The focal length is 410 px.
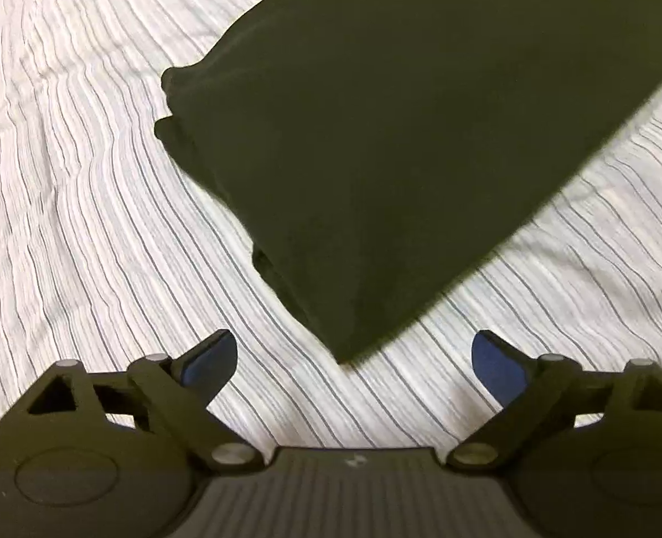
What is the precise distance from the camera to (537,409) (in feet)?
0.238

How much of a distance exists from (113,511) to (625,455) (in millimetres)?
82

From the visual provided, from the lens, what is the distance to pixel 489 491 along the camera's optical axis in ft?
0.176

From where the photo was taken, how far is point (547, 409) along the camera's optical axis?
72mm

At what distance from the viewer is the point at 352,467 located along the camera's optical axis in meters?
0.062

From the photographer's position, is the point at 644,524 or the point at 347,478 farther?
the point at 347,478

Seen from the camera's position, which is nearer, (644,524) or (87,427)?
(644,524)

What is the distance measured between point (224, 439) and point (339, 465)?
0.022 m

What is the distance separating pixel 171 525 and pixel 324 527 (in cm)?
2.2

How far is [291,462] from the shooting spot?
2.50 inches

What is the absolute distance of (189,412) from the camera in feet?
0.256

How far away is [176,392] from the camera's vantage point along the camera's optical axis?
0.276ft

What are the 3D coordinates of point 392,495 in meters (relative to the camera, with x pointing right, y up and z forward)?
(0.009, -0.034, 0.055)

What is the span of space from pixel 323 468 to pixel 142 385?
0.047 m

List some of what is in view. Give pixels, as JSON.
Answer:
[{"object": "white striped bedspread", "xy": [58, 213]}, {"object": "dark folded garment", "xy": [418, 103]}]

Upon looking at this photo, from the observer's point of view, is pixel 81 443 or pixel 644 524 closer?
pixel 644 524

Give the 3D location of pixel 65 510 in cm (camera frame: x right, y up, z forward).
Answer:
(-4.1, -3.7, 4.5)

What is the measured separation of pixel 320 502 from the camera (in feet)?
0.177
